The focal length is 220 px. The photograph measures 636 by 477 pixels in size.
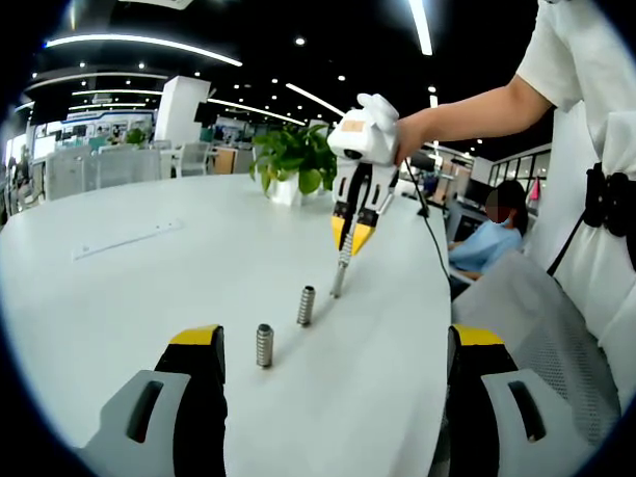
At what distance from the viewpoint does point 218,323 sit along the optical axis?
233mm

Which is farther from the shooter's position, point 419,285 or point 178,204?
point 178,204

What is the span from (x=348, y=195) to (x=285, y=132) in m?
0.546

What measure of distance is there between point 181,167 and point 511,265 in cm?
329.4

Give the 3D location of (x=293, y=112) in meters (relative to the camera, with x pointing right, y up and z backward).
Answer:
(-0.780, 3.760, -5.823)

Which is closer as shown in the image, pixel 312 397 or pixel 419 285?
pixel 312 397

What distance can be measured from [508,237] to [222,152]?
5043mm

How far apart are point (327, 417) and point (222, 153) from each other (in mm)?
5105

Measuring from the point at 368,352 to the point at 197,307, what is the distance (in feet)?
0.731

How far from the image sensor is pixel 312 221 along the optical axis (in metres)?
0.655

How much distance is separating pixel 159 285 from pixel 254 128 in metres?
6.789

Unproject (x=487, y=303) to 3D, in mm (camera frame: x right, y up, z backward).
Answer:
(270, -107, -265)

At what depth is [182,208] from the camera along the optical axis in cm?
55.2

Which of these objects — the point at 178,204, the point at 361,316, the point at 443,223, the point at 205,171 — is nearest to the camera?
the point at 361,316

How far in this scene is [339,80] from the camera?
400.8cm

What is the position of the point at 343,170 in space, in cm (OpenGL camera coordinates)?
(3.4, 9.1, -28.4)

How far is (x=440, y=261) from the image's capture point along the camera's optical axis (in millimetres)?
557

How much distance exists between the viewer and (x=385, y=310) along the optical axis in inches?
12.59

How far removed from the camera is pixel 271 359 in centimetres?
19.6

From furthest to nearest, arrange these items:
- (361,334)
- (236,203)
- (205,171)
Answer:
(205,171), (236,203), (361,334)

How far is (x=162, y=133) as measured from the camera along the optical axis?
4.125 m

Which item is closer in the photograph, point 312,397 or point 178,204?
point 312,397

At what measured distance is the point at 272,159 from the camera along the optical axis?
2.291 feet
